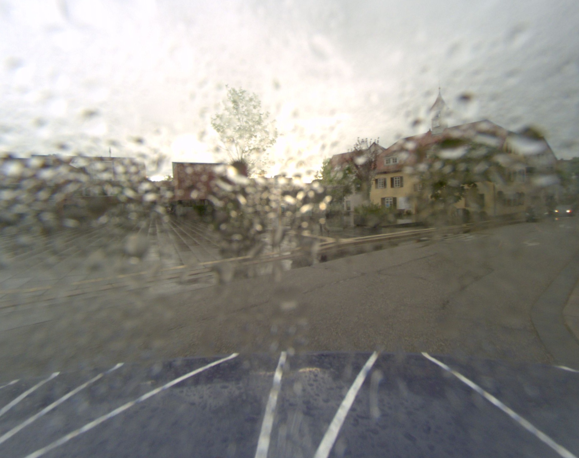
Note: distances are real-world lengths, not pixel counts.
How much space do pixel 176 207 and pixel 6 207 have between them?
26.6 meters

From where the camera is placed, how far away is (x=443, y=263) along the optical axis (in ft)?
29.4

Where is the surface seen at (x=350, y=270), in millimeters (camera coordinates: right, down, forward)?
(1823, 1214, 8330)

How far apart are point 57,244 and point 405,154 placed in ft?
139

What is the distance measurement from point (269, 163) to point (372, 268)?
742 centimetres

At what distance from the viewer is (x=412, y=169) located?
124ft

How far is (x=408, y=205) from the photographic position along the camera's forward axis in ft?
128

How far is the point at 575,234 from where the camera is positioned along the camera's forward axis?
16414mm

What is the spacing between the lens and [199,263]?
28.4 ft

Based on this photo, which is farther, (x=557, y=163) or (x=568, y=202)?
(x=557, y=163)

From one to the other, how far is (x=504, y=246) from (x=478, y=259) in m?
4.18

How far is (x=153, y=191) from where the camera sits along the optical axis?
5566 cm

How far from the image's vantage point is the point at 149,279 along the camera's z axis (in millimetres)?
7033

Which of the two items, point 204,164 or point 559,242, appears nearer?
point 559,242

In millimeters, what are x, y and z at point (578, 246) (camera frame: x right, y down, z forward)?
(12084, 702, 11754)

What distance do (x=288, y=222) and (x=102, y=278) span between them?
12017mm

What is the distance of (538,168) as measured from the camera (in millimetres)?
61213

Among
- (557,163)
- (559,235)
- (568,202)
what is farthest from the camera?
(557,163)

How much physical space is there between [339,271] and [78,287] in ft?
21.6

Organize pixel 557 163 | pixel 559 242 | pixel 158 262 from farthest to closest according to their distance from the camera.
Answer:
1. pixel 557 163
2. pixel 559 242
3. pixel 158 262

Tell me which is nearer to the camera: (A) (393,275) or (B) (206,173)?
(A) (393,275)

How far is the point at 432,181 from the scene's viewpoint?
2814 centimetres

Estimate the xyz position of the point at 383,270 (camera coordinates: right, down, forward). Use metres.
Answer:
(2.73, 1.19, 8.09)
